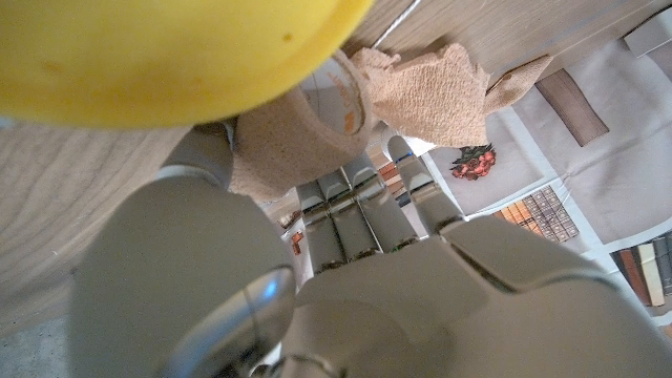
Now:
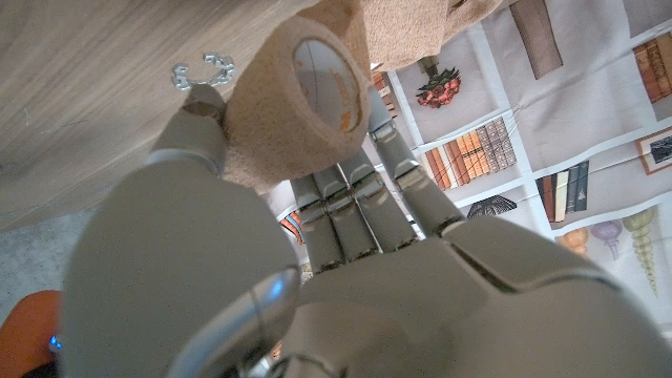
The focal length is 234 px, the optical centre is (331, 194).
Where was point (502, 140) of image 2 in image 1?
[556, 209]
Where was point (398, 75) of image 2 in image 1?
[429, 152]
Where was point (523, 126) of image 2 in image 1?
[578, 194]
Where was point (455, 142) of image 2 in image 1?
[500, 213]
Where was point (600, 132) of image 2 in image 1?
out of view
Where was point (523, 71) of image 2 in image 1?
[564, 140]
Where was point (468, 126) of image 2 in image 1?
[513, 196]
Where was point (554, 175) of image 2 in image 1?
[635, 248]
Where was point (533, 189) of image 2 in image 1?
[610, 265]
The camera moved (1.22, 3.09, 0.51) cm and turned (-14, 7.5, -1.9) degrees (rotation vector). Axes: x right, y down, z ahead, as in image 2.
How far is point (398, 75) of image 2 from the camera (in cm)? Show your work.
In image 1: (429, 152)
Lens distortion: small, but non-square pixels can throw off triangulation
Depth by eye ≈ 55.6 cm
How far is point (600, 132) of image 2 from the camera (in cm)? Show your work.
In image 1: out of view, so can't triangulate
Depth by eye ≈ 48.2 cm
